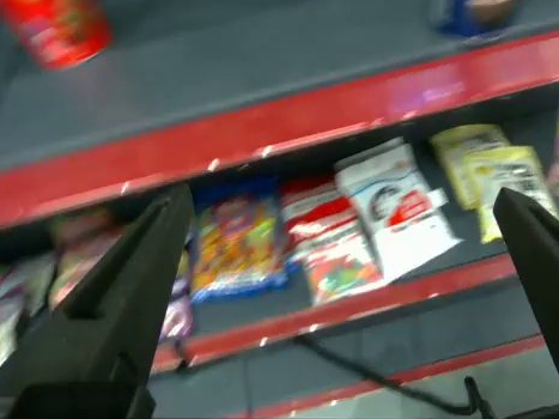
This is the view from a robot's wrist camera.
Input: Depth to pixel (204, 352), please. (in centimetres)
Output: The camera is 67.1 cm from pixel (204, 352).
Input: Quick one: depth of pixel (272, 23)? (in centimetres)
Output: It's about 38.6 cm away.
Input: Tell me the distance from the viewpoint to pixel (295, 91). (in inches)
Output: Somewhere near 12.3 in.
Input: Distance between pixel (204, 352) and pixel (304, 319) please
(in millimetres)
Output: About 180 mm apart.
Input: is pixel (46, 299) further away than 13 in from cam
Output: yes
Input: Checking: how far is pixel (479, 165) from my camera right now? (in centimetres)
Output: 69.4 cm from the camera.
